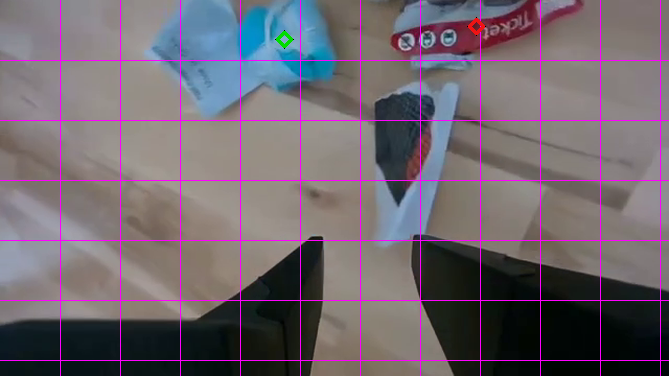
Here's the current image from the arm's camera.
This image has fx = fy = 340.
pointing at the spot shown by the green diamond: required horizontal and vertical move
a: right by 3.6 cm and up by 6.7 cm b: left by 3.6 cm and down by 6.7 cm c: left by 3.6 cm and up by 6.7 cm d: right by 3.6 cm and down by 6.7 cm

c: left by 3.6 cm and up by 6.7 cm

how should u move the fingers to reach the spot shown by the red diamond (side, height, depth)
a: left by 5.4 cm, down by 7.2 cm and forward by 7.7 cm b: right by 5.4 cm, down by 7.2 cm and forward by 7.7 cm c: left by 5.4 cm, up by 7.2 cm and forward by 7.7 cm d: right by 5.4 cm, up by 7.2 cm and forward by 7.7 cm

d: right by 5.4 cm, up by 7.2 cm and forward by 7.7 cm

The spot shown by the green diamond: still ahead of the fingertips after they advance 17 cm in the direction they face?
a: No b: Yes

a: No

